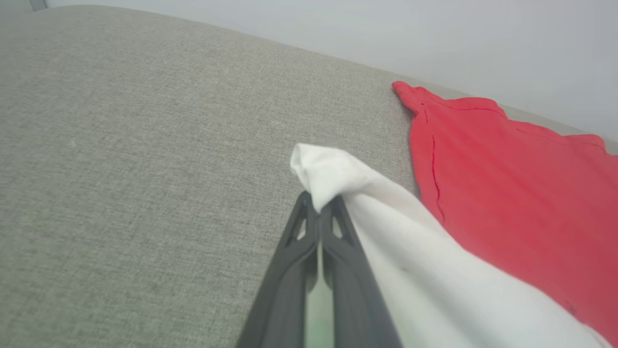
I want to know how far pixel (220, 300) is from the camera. 0.139 m
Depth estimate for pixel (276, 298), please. 0.065 m
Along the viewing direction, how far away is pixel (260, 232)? 0.165 m
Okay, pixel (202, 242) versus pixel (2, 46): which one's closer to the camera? pixel (202, 242)
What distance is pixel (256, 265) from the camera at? 0.152 m
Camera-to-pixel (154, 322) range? 0.129 m
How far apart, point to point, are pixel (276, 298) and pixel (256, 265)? 0.091 m
